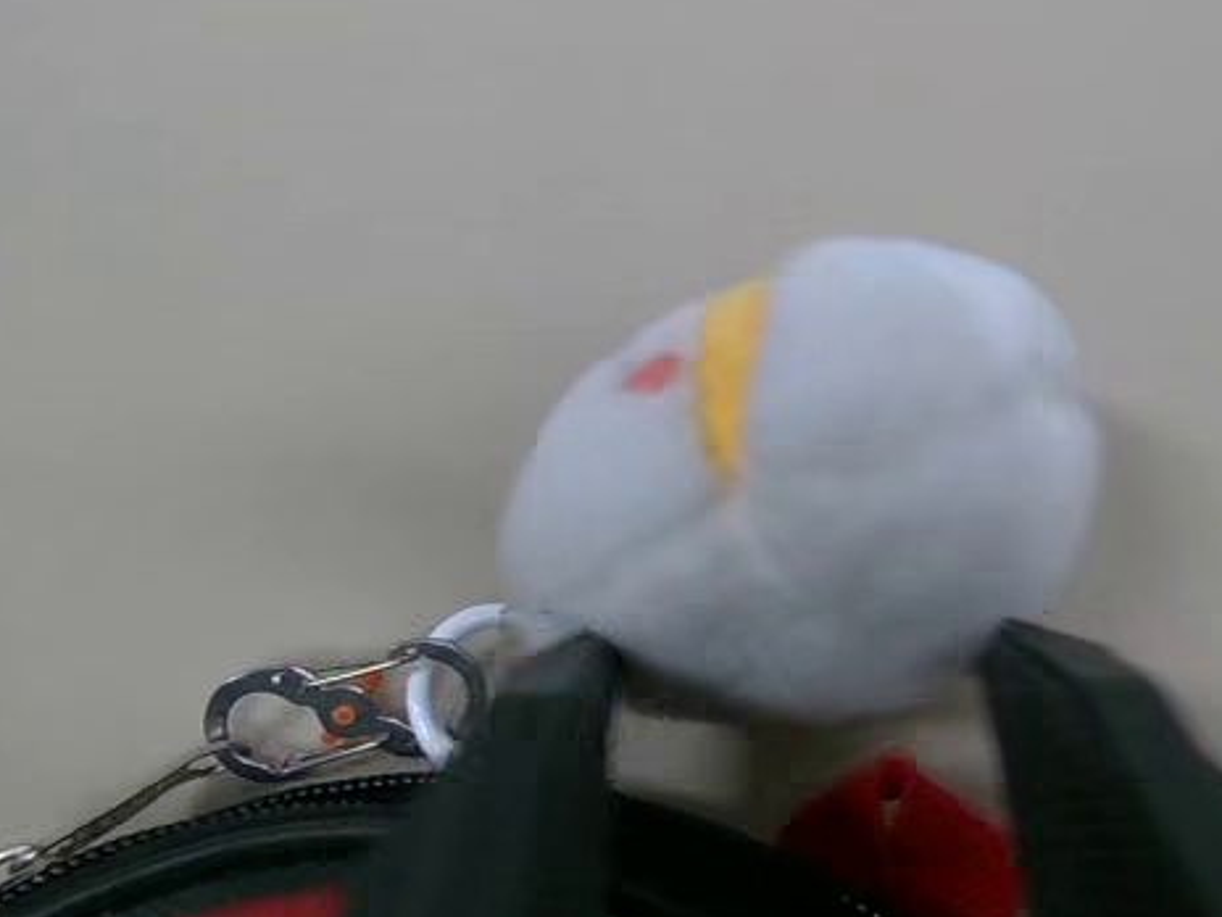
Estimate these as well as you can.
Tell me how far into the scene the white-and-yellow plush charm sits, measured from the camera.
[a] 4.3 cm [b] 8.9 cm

b

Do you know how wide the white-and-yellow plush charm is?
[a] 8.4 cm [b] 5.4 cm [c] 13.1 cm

b

